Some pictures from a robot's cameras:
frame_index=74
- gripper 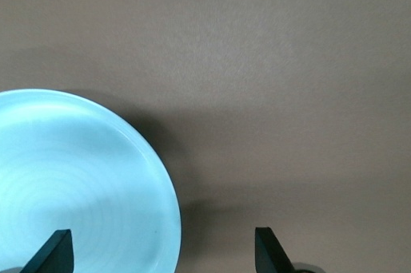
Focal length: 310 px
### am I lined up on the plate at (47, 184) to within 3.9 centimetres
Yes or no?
no

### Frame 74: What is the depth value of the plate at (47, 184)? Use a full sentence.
The estimated depth of the plate at (47, 184) from the camera is 21.6 centimetres.

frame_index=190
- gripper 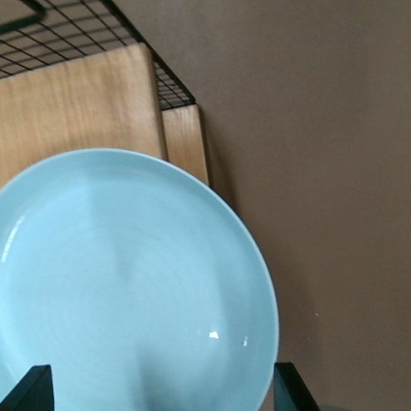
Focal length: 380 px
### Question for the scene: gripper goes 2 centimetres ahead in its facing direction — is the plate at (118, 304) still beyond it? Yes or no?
yes

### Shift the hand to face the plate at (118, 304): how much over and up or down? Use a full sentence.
To center the plate at (118, 304) on the tool axis, the gripper moves 2.7 centimetres left and 1.6 centimetres up.

